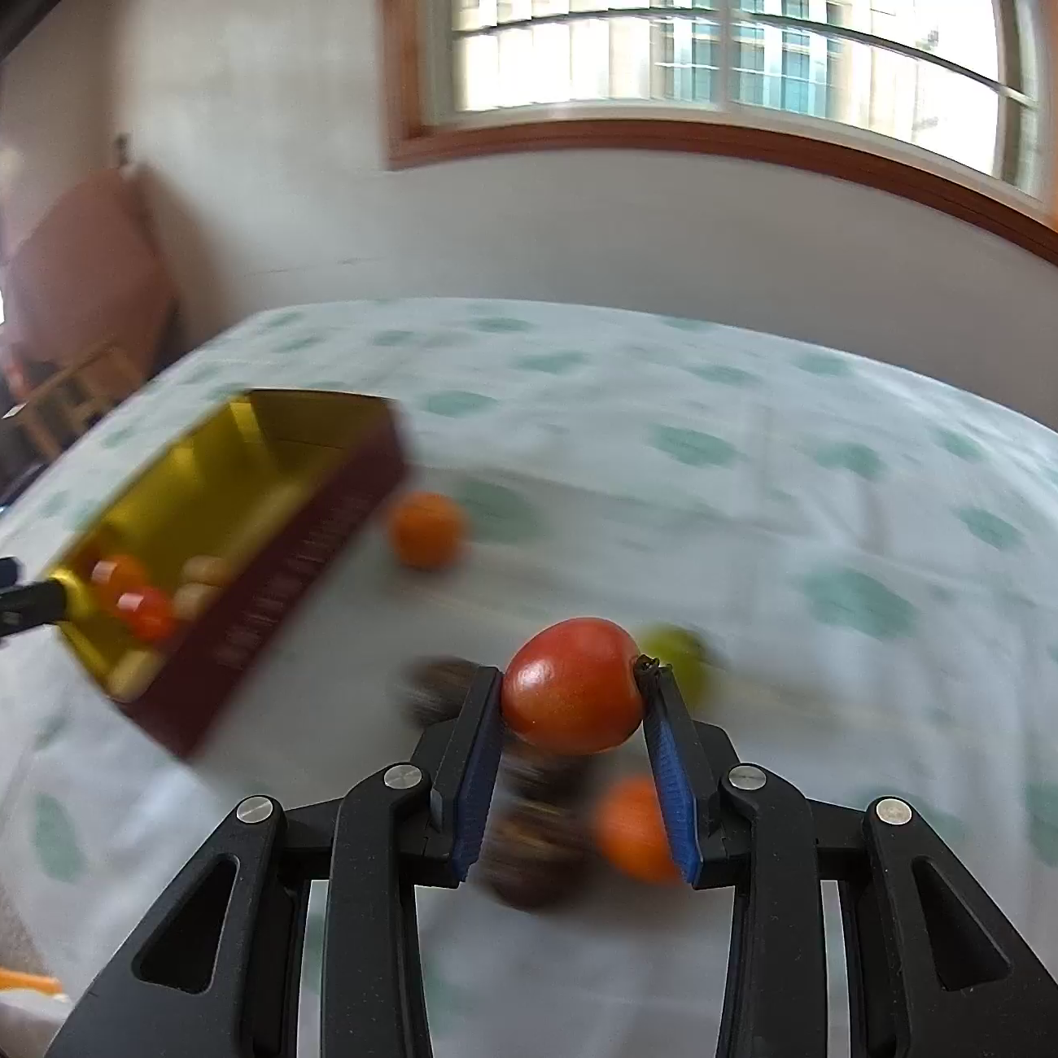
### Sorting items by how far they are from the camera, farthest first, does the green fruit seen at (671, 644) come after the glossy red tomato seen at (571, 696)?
no

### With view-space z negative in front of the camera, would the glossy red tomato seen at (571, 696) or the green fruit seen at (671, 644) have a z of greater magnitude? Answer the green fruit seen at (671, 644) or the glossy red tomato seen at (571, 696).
the green fruit

